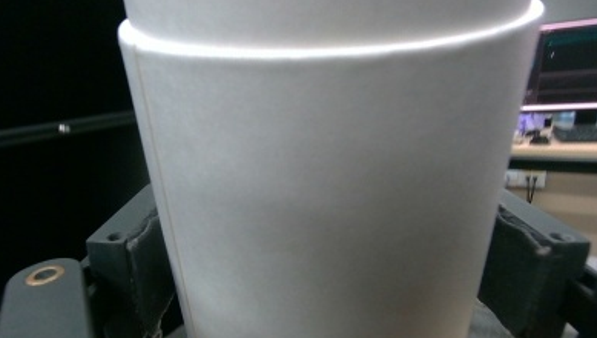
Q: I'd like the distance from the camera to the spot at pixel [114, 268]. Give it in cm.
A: 6.5
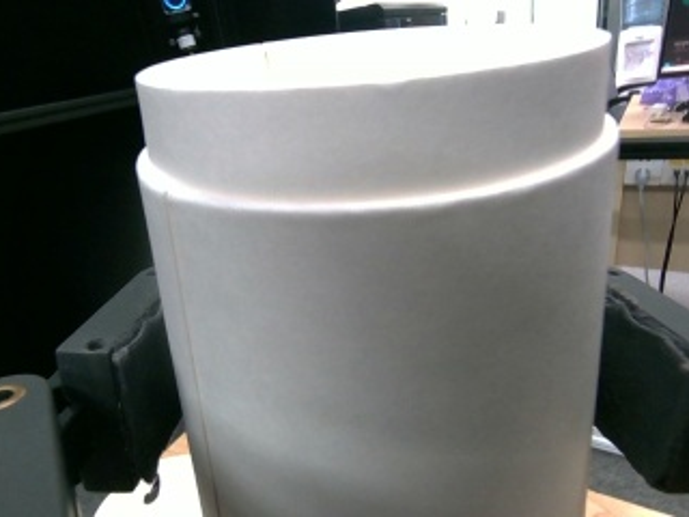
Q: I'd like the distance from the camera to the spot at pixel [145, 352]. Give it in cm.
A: 7.1
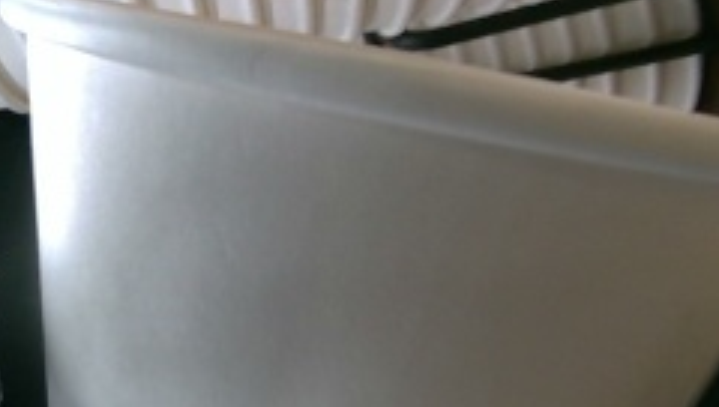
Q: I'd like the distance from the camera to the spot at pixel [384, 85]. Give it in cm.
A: 4.4
